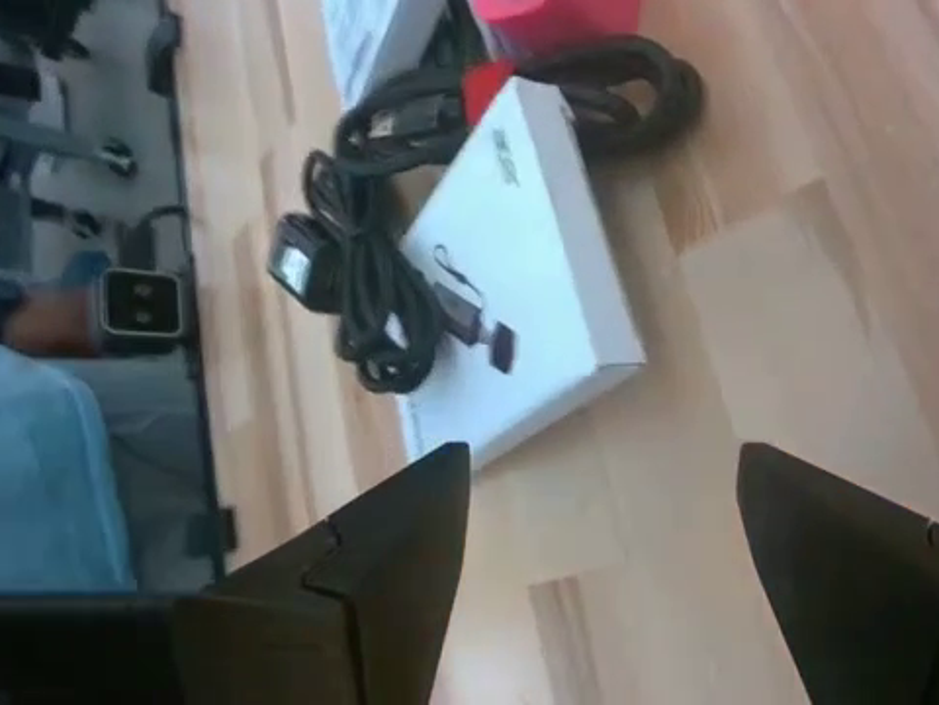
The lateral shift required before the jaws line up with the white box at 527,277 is 16 millimeters to the left.
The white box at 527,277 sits 163 millimeters from the camera.
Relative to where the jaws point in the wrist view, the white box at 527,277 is 18 millimeters up.
